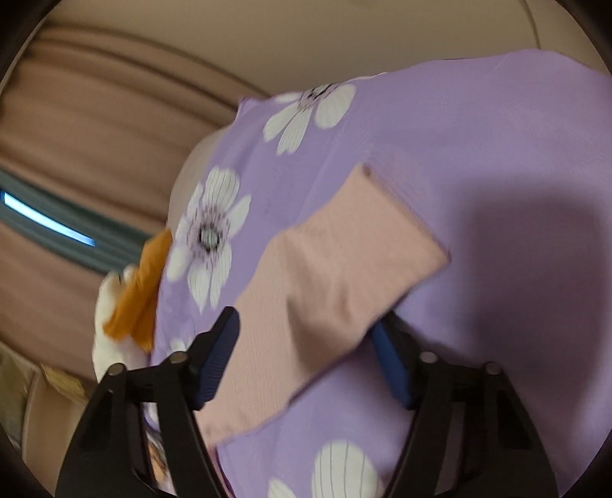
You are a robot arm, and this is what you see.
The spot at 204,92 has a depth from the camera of 81.2cm.
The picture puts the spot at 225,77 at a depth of 82.3cm.
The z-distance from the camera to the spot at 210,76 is 78.6cm.
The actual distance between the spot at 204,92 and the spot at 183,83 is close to 11.9cm.
